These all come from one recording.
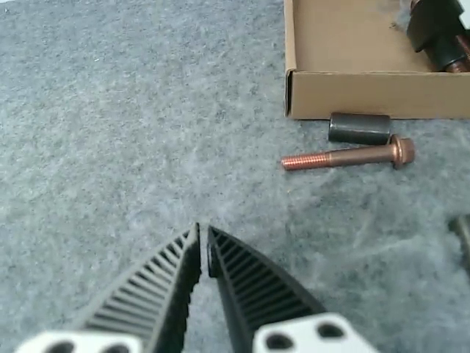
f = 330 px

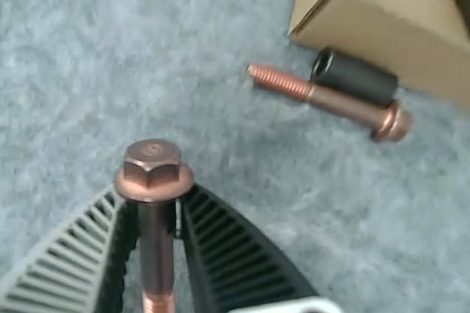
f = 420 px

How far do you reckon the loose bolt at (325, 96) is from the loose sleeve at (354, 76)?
Approximately 1.4 cm.
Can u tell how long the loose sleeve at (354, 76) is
I'd guess 3.7 cm.
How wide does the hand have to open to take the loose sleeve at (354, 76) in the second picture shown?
About 1.6 cm.
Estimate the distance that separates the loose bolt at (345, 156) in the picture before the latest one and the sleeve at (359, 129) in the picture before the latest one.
My estimate is 2.0 cm.
